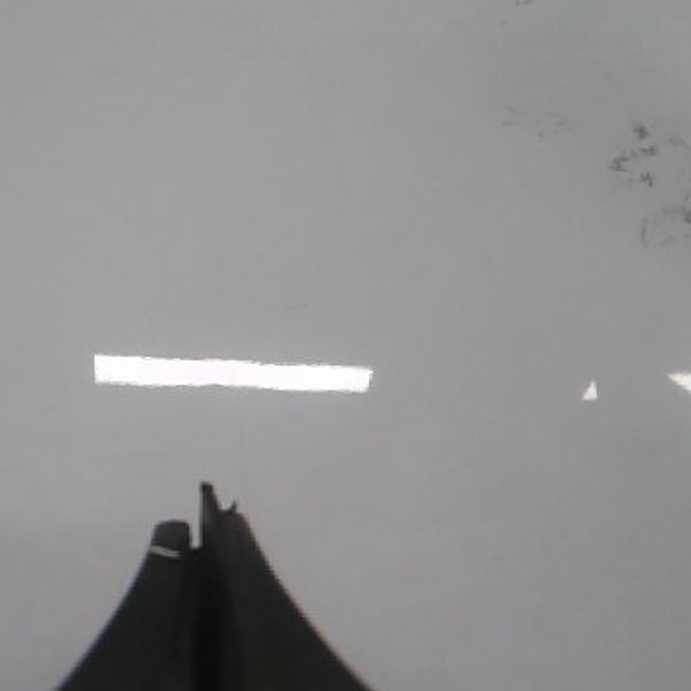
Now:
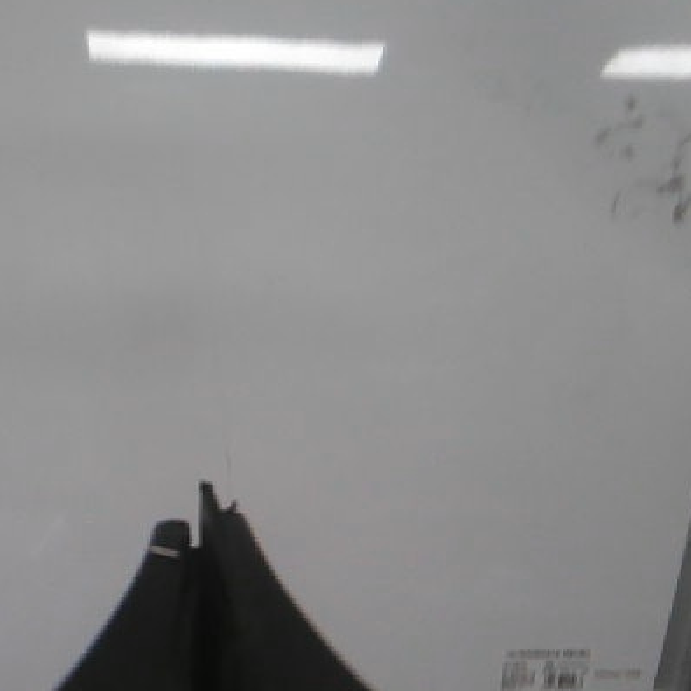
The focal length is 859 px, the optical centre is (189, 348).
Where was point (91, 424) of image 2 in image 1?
[87, 468]
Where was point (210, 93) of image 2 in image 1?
[222, 120]
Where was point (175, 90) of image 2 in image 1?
[188, 116]
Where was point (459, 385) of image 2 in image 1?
[506, 428]
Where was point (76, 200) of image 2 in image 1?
[84, 219]
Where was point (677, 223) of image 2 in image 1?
out of view
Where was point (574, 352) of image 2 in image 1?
[630, 390]
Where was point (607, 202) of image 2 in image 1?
[636, 228]
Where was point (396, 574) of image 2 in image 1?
[458, 680]
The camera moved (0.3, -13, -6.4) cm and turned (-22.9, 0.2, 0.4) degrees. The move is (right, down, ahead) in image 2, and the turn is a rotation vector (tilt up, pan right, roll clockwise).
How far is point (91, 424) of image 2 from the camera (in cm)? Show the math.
Same point in image 1: (87, 468)
Lens distortion: small
Without the rotation = (87, 468) rotated by (22.9, -0.2, -0.4) degrees = (81, 119)
Parallax in y = 119 - 424 = -305 px
Pixels from centre = 119 - 348 = -229 px
Depth = (focal length * move down - pixels from centre * move ahead) / parallax = (859 * (-13) - (-229) * (-6.4)) / (-305) = (-11167 - 1465.6) / (-305) = -12632.6 / (-305) = 41.4 cm
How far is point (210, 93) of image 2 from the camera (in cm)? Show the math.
Same point in image 1: (222, 120)
Lens distortion: small
Without the rotation = (222, 120) rotated by (22.9, -0.2, -0.4) degrees = (223, -318)
Parallax in y = -318 - 93 = -411 px
Pixels from centre = -318 - 348 = -666 px
Depth = (focal length * move down - pixels from centre * move ahead) / parallax = (859 * (-13) - (-666) * (-6.4)) / (-411) = (-11167 - 4262.4) / (-411) = -15429.4 / (-411) = 37.5 cm
